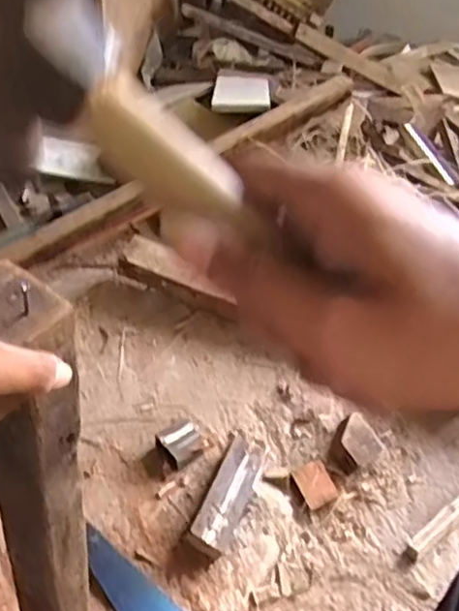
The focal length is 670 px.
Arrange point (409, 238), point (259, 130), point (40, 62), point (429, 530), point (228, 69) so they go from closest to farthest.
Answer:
point (409, 238)
point (429, 530)
point (259, 130)
point (40, 62)
point (228, 69)

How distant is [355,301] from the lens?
19.6 centimetres

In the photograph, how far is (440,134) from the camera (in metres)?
1.47

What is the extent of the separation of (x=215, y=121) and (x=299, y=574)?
0.87 meters

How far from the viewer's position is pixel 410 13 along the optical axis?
187.5 cm

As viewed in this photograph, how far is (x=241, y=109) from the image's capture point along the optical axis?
1.34 metres

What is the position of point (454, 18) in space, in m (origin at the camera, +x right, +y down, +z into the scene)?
(0.612, -0.781, 1.815)

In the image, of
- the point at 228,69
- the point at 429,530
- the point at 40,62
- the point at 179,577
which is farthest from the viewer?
the point at 228,69

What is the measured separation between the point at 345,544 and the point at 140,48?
1.26 meters

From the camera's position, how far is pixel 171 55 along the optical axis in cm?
177.0

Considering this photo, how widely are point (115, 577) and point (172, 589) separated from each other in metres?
0.07

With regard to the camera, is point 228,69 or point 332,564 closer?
point 332,564

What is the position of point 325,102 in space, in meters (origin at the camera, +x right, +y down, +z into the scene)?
(0.191, -0.406, 1.323)

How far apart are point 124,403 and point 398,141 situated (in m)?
0.79

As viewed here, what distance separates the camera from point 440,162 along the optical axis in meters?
1.40

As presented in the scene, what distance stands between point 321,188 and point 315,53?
1560mm

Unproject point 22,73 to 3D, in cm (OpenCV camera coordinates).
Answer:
(-45.2, -50.8, 141.6)

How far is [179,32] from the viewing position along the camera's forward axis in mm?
1765

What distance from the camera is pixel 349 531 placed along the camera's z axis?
0.92 meters

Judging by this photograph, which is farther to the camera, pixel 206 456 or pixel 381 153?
pixel 381 153

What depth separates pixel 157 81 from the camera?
1.59 m

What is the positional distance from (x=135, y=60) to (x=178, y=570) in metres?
1.20

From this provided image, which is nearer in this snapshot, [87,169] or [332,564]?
[332,564]
